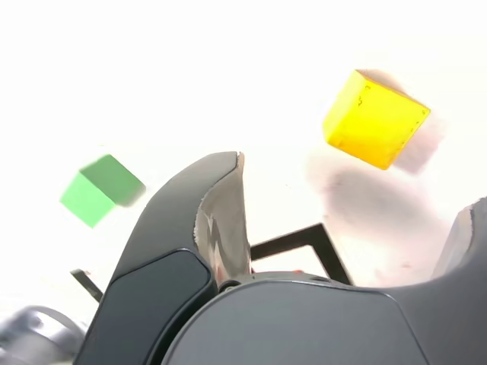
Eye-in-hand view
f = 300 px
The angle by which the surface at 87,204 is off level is 2 degrees.
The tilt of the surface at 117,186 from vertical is 3 degrees.
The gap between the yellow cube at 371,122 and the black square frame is 8.0cm.
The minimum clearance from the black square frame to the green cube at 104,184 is 10.9cm.
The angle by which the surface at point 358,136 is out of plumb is 88 degrees.
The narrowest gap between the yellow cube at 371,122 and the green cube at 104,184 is 16.0cm.
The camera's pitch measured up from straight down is 29 degrees.
